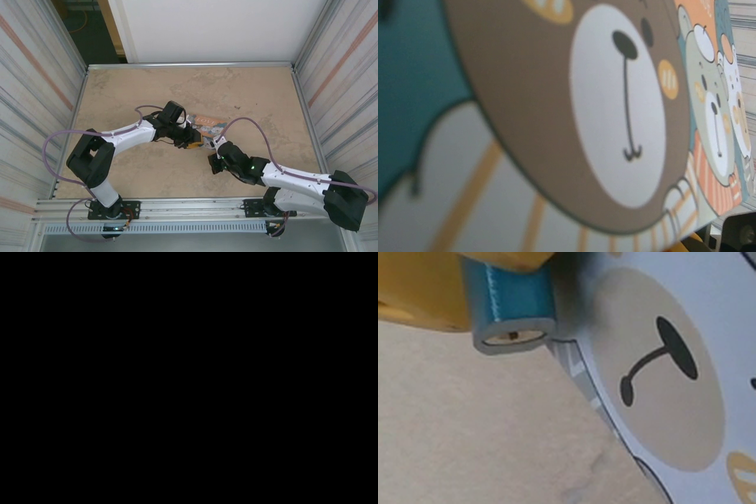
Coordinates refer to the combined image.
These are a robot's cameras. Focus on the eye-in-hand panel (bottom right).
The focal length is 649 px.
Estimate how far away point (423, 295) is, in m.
0.09
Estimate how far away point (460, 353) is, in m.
0.20
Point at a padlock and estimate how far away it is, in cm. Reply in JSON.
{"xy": [512, 307], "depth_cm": 7.6}
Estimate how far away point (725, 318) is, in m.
0.07
